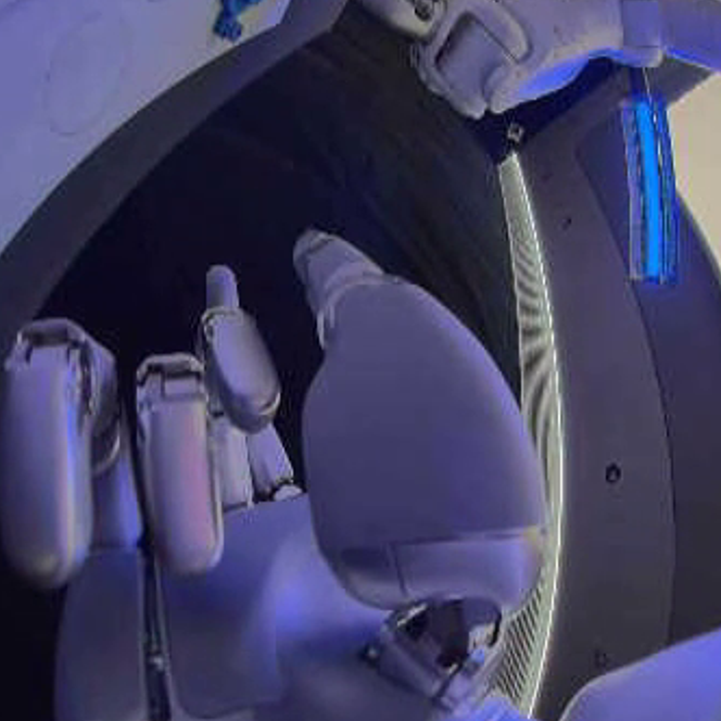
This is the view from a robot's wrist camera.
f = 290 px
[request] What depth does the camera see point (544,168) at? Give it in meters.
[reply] 2.319 meters
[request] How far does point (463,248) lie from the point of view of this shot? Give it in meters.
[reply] 1.663 meters
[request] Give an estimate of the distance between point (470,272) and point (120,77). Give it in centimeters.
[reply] 177.7 centimeters
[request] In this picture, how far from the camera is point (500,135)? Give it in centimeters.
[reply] 259.6 centimeters
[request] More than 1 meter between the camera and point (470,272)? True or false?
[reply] true
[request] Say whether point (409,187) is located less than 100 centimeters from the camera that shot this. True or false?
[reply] false
